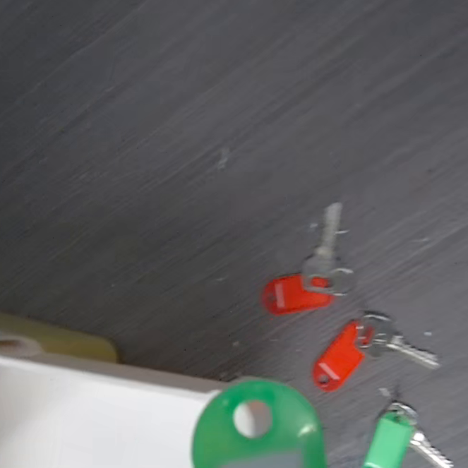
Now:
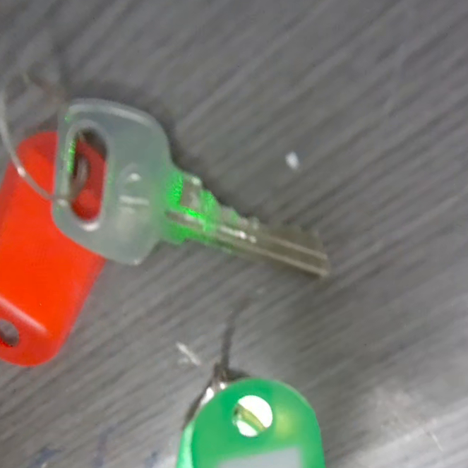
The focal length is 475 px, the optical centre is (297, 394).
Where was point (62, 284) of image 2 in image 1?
[349, 364]
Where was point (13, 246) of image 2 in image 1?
[336, 351]
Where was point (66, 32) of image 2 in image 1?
[369, 297]
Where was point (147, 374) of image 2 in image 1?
[368, 398]
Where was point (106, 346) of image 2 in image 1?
[355, 387]
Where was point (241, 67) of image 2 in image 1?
[416, 309]
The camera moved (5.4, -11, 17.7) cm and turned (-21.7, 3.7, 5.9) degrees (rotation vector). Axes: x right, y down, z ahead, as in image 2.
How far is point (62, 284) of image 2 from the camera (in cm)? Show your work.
Same point in image 1: (349, 364)
Lens distortion: small, but non-square pixels can throw off triangulation
Depth by eye ≈ 9.7 cm
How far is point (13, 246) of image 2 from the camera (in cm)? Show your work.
Same point in image 1: (336, 351)
Lens distortion: small, but non-square pixels can throw off triangulation
Depth by eye ≈ 9.4 cm
